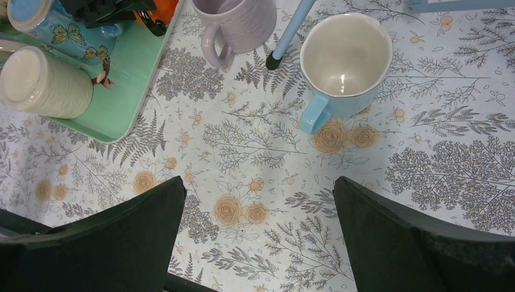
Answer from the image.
Where would the tray at (106, 121) land, top or bottom, once the image is given a quarter-turn counterclockwise?
Bottom.
Panning which way, left or right, would be a mistake if you want the light blue mug at (347, 47) centred in the shot?
Left.
